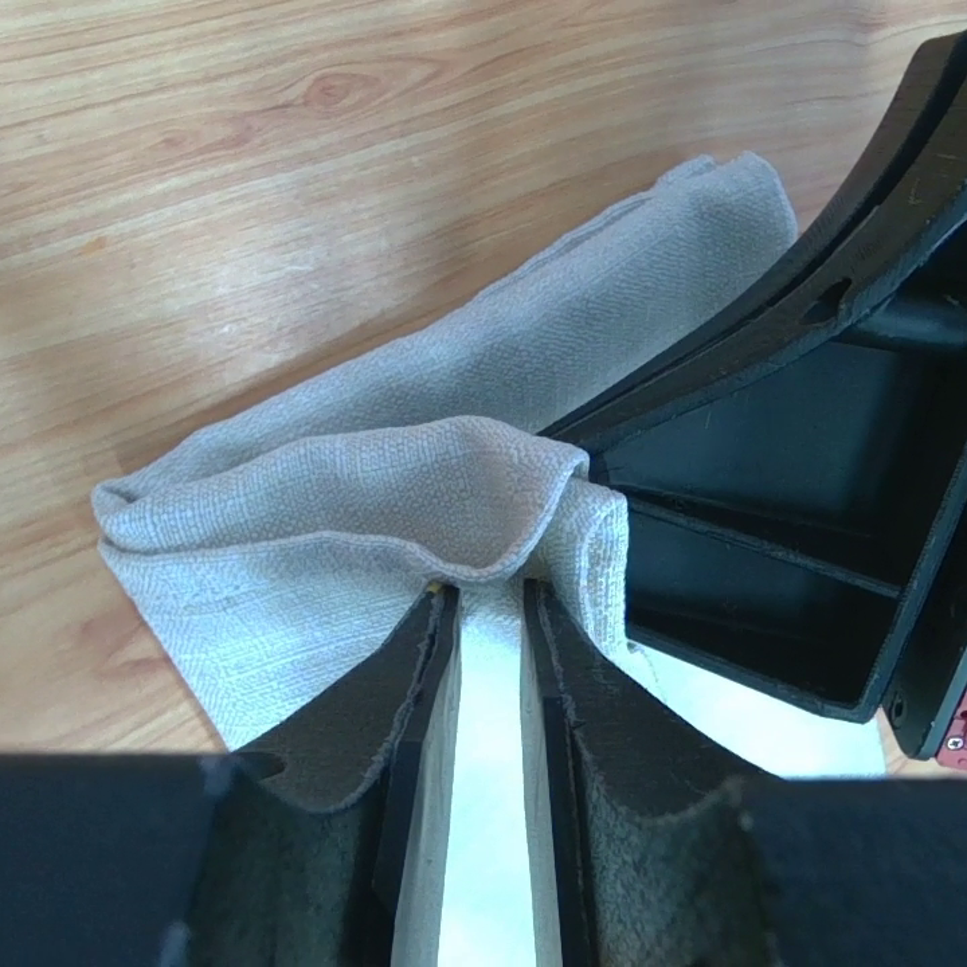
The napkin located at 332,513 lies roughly 3.3 centimeters from the fingertips.
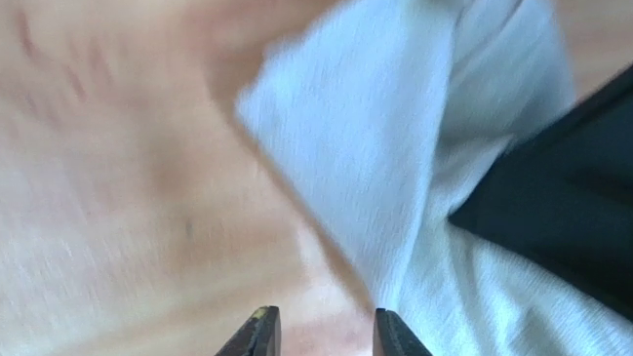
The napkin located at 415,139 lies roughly 5.4 centimeters from the fingertips.
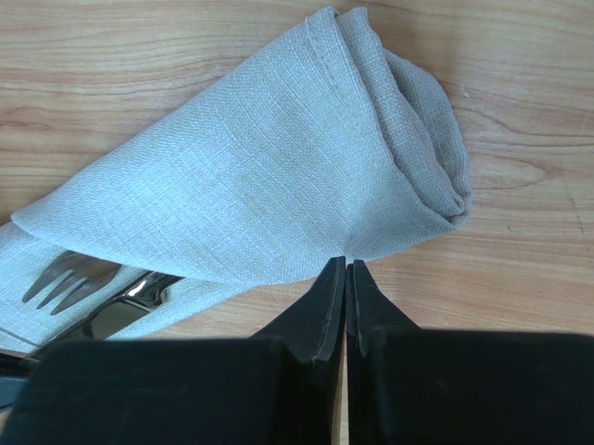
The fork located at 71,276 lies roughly 14.3 centimeters from the fingertips.
